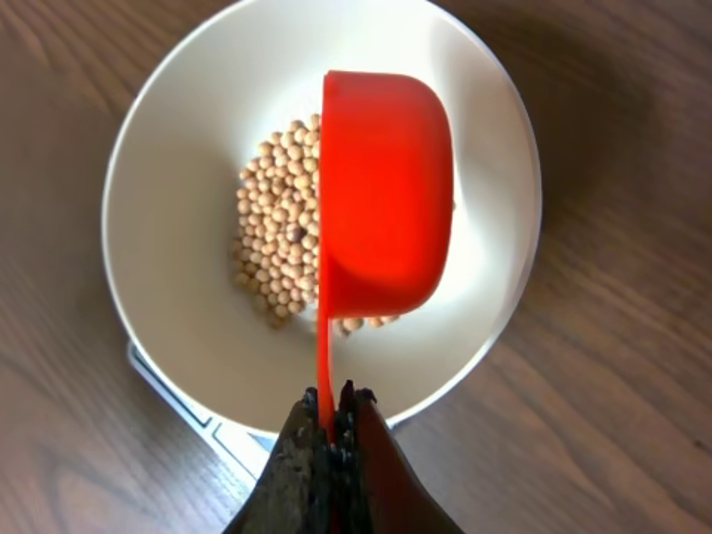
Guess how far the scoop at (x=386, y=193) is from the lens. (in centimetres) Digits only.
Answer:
9.5
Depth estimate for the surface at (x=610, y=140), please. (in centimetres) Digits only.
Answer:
24.2
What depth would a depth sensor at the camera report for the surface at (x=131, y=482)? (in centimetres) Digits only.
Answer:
29.6
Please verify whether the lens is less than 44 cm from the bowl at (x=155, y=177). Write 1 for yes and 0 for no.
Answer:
1
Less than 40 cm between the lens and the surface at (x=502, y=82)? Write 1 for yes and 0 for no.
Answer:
1
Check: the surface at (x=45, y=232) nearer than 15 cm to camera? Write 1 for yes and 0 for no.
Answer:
0
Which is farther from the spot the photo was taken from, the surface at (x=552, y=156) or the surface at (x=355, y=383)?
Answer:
surface at (x=552, y=156)
